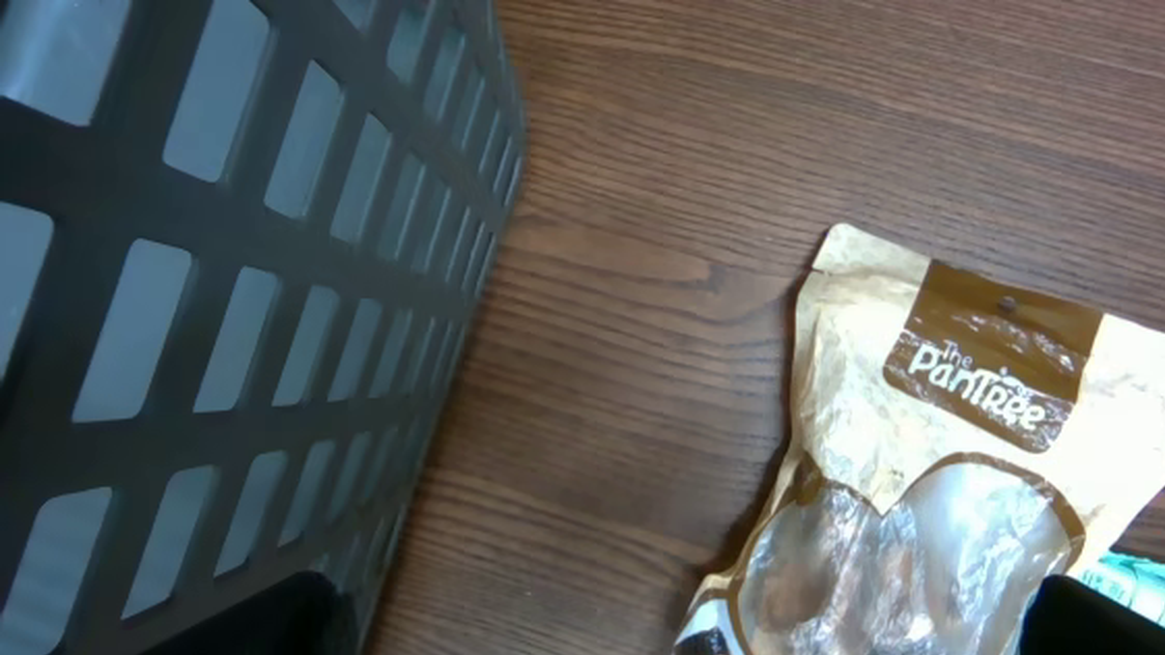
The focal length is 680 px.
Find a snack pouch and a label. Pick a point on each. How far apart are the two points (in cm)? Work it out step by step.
Snack pouch: pixel (998, 411), depth ~ 25.9 cm
Label: pixel (991, 349), depth ~ 26.1 cm
Offset in the image plane ~ 2.4 cm
Depth offset = 26.1 - 25.9 = 0.2 cm
Straight-line distance = sqrt(offset in the image plane**2 + depth offset**2) = sqrt(2.4**2 + 0.2**2) = 2.4 cm
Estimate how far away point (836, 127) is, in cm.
30.2
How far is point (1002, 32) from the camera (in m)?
0.300
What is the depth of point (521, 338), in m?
0.304
